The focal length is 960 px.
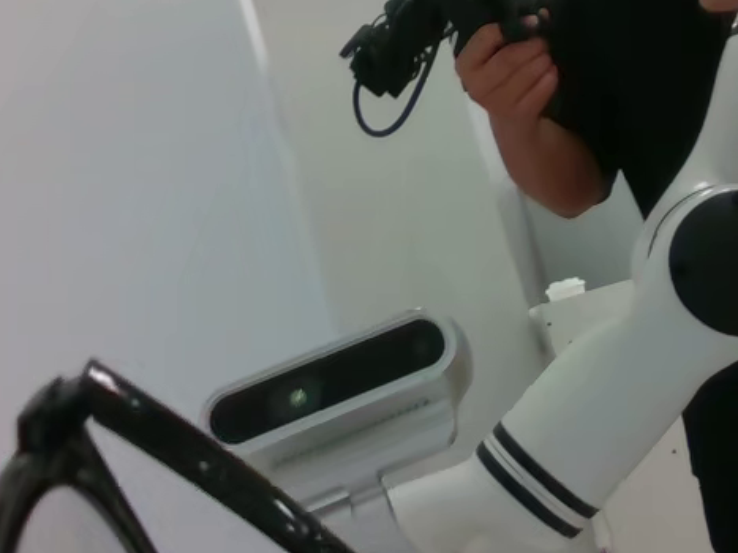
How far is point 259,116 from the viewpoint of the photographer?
0.756 meters

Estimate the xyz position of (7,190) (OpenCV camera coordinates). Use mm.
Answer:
(-265, -63, 724)

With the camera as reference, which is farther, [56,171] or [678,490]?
[678,490]

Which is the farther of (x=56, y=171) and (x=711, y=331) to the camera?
(x=56, y=171)

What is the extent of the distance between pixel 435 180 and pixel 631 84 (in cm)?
96.3

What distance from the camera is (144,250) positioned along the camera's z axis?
729 millimetres

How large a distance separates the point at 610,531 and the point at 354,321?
656 millimetres

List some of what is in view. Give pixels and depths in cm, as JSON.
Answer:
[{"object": "person", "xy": [628, 54], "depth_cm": 93.8}]

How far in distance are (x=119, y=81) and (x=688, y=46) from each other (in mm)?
515

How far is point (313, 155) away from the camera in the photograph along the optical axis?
182.7cm

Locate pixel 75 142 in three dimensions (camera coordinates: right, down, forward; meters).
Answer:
(-0.220, -0.100, 0.736)

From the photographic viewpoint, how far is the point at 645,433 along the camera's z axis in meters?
0.419

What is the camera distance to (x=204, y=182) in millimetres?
743

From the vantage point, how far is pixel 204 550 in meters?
0.701

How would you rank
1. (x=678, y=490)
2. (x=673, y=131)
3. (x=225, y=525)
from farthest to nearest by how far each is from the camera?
(x=678, y=490)
(x=673, y=131)
(x=225, y=525)

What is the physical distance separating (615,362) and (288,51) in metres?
1.515

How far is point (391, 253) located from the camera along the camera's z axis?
1.852m

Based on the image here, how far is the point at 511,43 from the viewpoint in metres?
0.785
